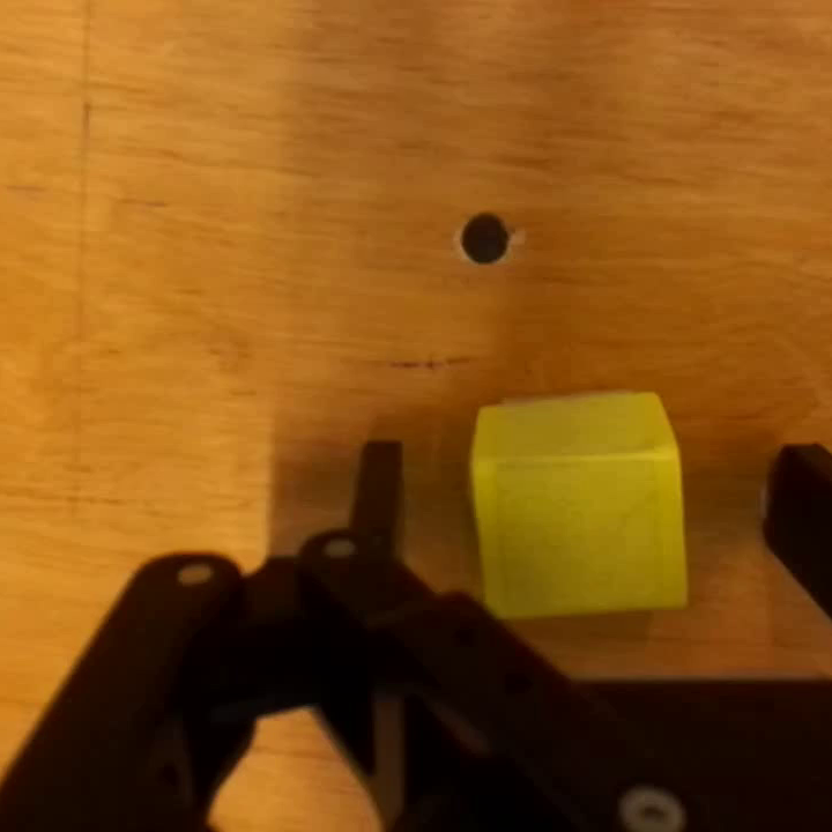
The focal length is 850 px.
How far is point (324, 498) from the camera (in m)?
0.178
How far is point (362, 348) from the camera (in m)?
0.173
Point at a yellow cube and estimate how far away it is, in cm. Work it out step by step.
Pixel: (581, 521)
Endpoints: (570, 395), (585, 613)
Size in the image = √((585 − 570)² + (613 − 395)²) = 219 px
Physical size ≈ 4.2 cm
Depth = focal length × physical size / size in the image = 850 × 4.2 / 219 = 16.3 cm
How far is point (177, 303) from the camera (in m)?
0.175
